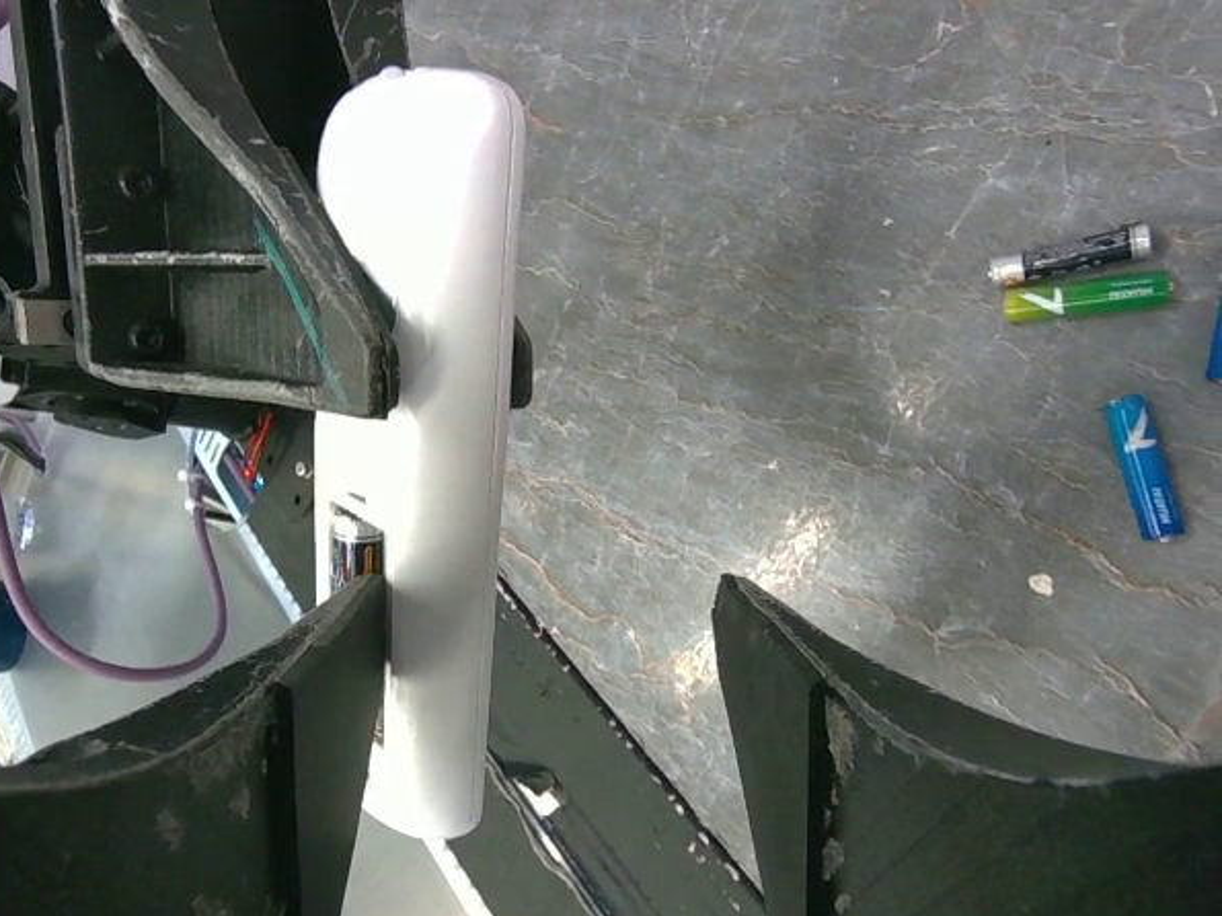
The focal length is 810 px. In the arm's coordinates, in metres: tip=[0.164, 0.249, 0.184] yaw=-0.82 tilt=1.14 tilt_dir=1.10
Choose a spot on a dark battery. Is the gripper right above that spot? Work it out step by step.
Dark battery: pixel (1124, 245)
Where the gripper would land: (549, 592)
Gap right in the image: about 0.093 m
Gap up in the image: about 0.101 m
Image right, in the arm's axes = (cos(yaw), sin(yaw)) = (cos(-0.82), sin(-0.82)) = (0.682, -0.731)
Image up, in the arm's axes = (-sin(yaw), cos(yaw)) = (0.731, 0.682)
Move = gap right * image right + gap up * image up = 0.093 * (0.682, -0.731) + 0.101 * (0.731, 0.682) = (0.137, 0.001) m
Target = tip + move = (0.164, 0.249) + (0.137, 0.001) = (0.301, 0.250) m
Distance to move = sqrt(0.137^2 + 0.001^2) = 0.137 m
Lined up (within 0.02 m)? 0.137 >= 0.02, so no
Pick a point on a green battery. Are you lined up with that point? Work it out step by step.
Green battery: pixel (1132, 292)
Where the gripper would land: (549, 592)
Gap right in the image: about 0.094 m
Gap up in the image: about 0.086 m
Image right, in the arm's axes = (cos(yaw), sin(yaw)) = (cos(-0.82), sin(-0.82)) = (0.682, -0.731)
Image up, in the arm's axes = (-sin(yaw), cos(yaw)) = (0.731, 0.682)
Move = gap right * image right + gap up * image up = 0.094 * (0.682, -0.731) + 0.086 * (0.731, 0.682) = (0.127, -0.010) m
Target = tip + move = (0.164, 0.249) + (0.127, -0.010) = (0.291, 0.239) m
Distance to move = sqrt(0.127^2 + (-0.010)^2) = 0.127 m
Lined up (within 0.02 m)? 0.127 >= 0.02, so no
